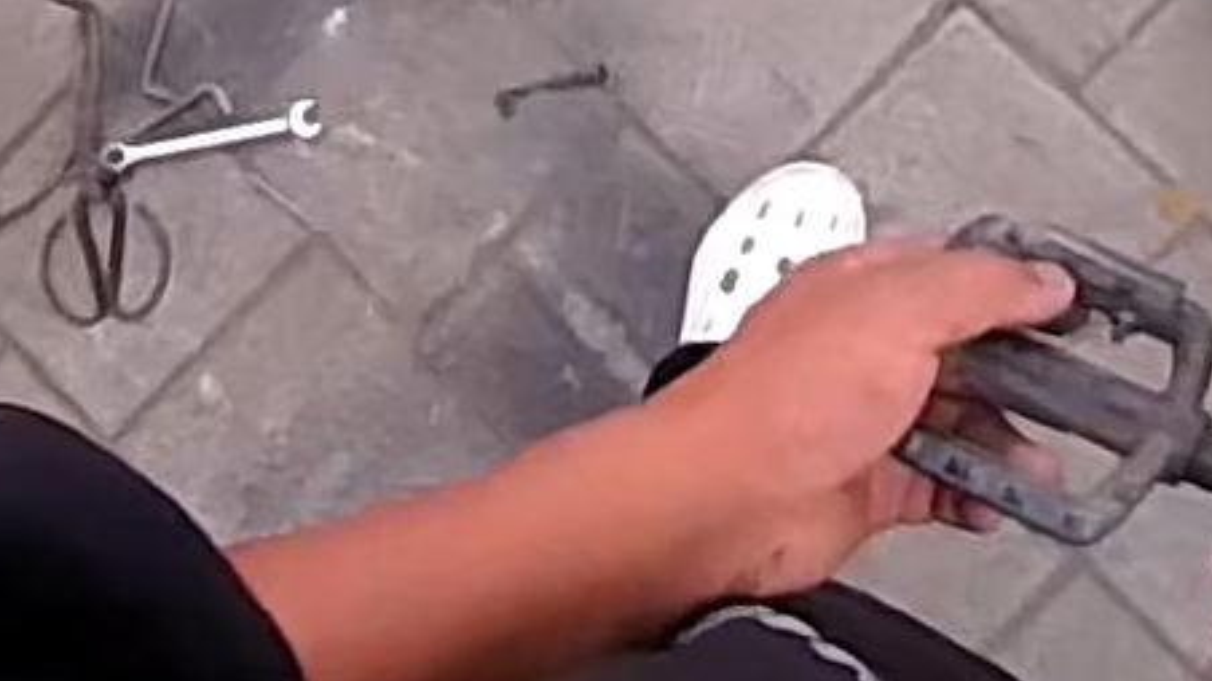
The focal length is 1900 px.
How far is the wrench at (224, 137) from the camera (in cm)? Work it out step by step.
Opposite edges: (102, 167), (321, 117)
True size parallel to the image plane ~ 19.0 cm
Apparent size = sqrt((321 - 102)**2 + (167 - 117)**2) = 225 px
Depth = focal length * true size / apparent size = 1900 * 19.0 / 225 = 160.4 cm
